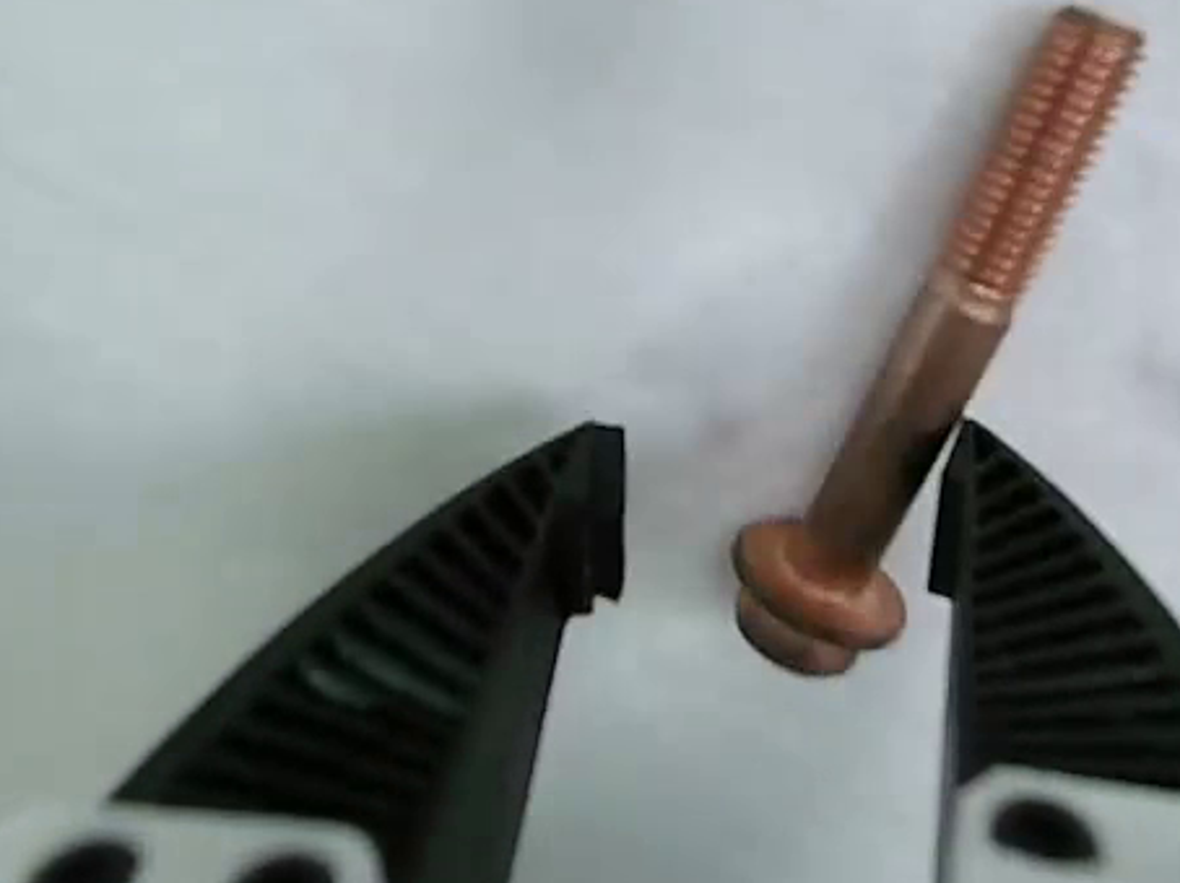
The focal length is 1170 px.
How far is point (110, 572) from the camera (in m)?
0.143
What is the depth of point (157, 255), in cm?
12.3
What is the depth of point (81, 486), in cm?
13.7
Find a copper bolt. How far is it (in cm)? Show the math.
Pixel: (939, 336)
Endpoints: (784, 665), (1059, 12)
Span in pixels = √((1059 - 784)² + (665 - 12)²) = 709 px
True span ≈ 8.2 cm
Depth = focal length · true span / span in pixels = 1170 · 8.2 / 709 = 13.5 cm
